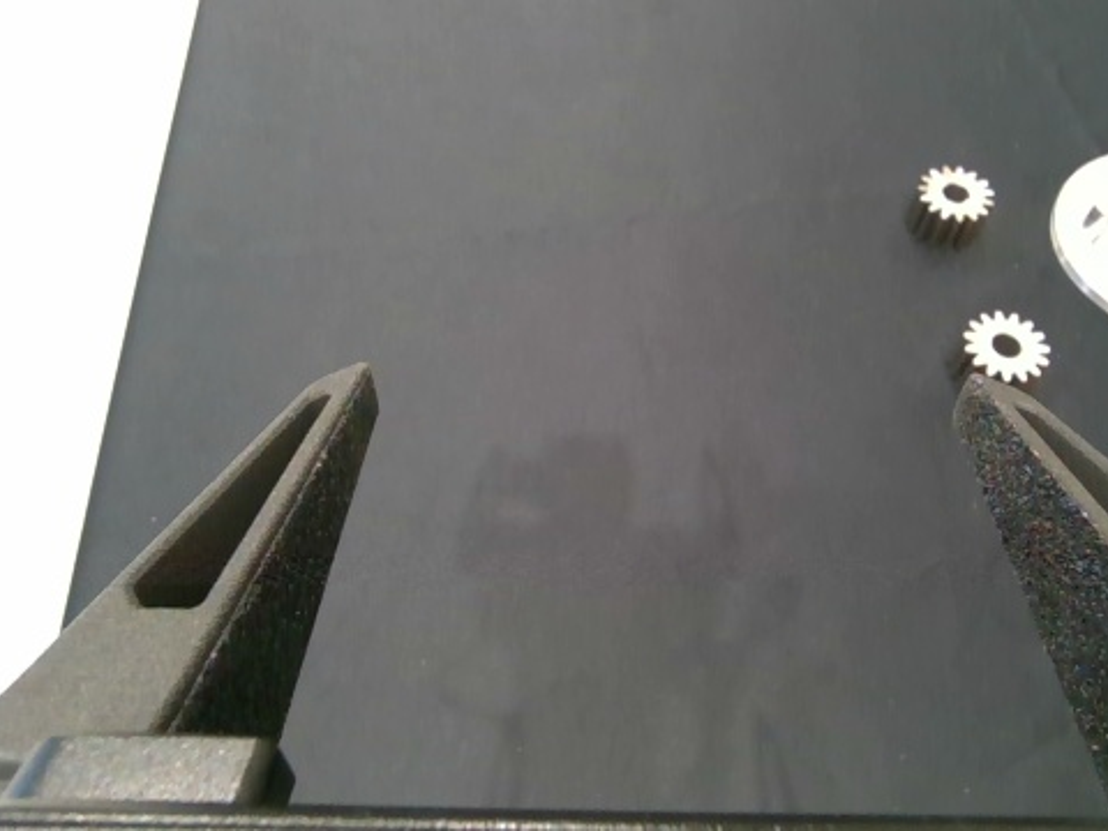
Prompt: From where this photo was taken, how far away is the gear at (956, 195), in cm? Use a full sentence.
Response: Seen from the camera, the gear at (956, 195) lies at a depth of 43.0 cm.

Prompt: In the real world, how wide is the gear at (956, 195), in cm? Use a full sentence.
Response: Side to side, the width of the gear at (956, 195) is about 3.7 cm.

